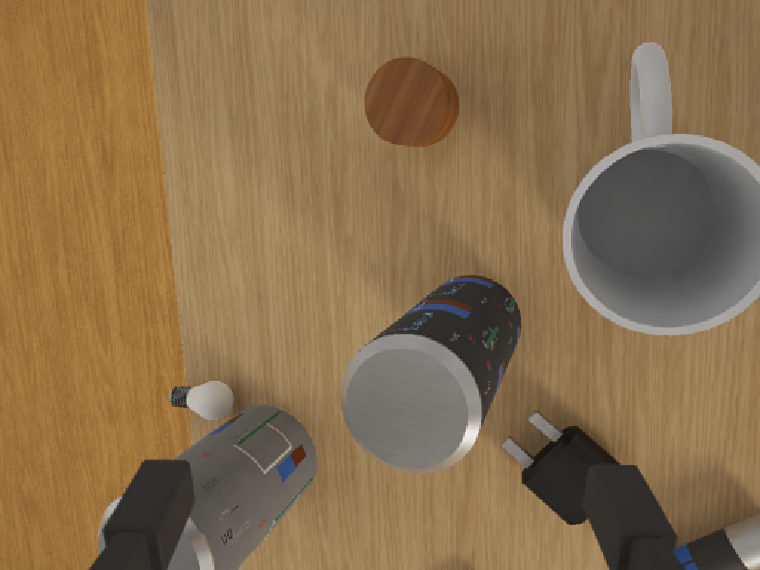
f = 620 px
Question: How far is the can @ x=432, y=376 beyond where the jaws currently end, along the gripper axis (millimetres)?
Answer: Approx. 81 mm.

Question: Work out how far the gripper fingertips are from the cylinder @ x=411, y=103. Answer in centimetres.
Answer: Approx. 21.5 cm.

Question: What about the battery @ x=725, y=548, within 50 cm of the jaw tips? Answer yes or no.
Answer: Yes.

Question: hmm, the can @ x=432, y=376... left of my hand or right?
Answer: Right.

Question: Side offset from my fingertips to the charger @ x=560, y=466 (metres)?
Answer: Right 0.090 m.

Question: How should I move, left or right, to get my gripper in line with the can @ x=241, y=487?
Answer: Left.

